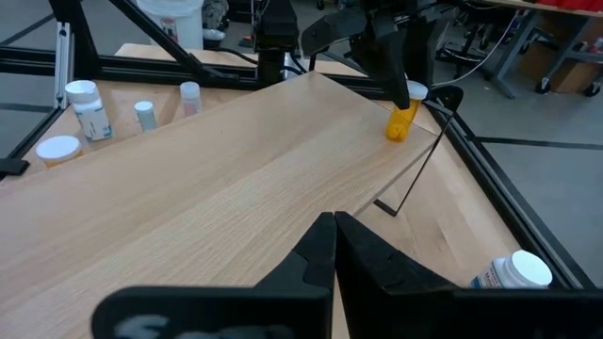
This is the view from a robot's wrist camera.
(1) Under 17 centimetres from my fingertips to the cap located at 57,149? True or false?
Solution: False
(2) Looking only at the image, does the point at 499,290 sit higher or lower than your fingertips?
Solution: Lower
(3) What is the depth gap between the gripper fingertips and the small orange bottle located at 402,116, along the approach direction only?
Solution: 21.7 centimetres
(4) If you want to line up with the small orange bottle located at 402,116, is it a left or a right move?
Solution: Right
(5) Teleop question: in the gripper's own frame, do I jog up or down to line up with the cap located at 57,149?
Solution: Down
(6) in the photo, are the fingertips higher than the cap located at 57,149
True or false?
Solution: False
